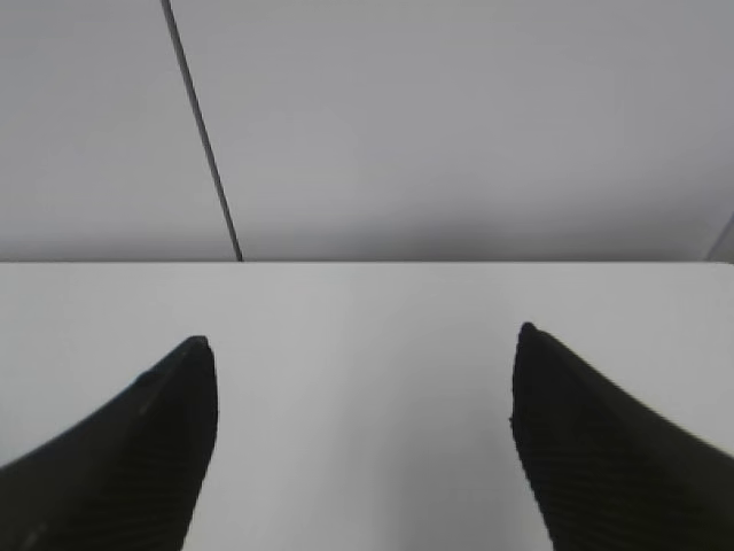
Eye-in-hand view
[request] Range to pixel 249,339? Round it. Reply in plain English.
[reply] Looking through the camera, pixel 249,339 is about 0.37 metres away.
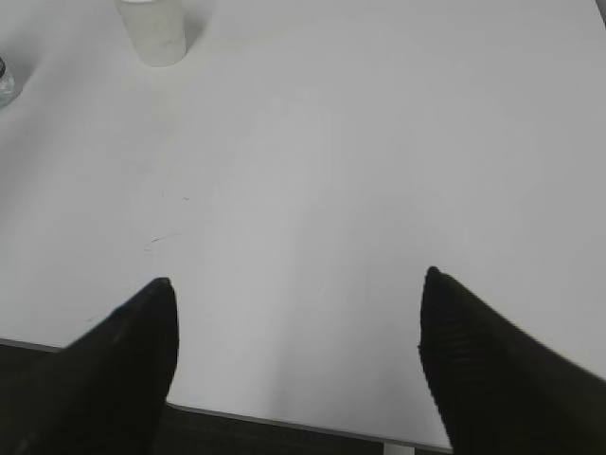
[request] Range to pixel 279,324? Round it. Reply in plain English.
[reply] Looking through the camera, pixel 279,324 is about 0.35 metres away.
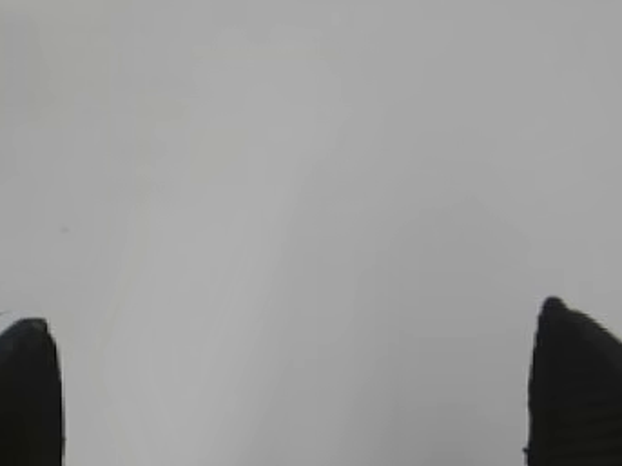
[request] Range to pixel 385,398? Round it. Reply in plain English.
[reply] Looking through the camera, pixel 385,398 is about 0.38 metres away.
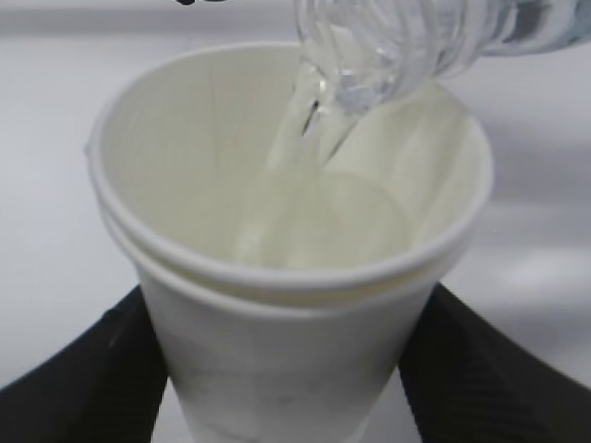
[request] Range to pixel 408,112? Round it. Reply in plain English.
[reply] Looking through the camera, pixel 408,112 is about 0.11 metres away.
